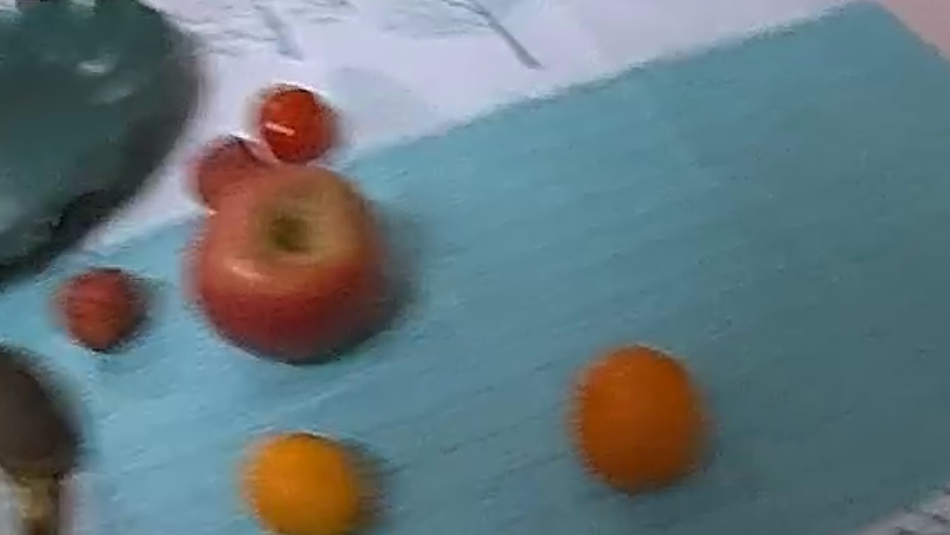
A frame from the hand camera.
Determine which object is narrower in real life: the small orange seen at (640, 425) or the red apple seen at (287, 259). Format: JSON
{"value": "small orange"}
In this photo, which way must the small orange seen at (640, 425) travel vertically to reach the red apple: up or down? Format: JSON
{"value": "up"}
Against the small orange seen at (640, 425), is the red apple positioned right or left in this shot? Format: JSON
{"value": "left"}
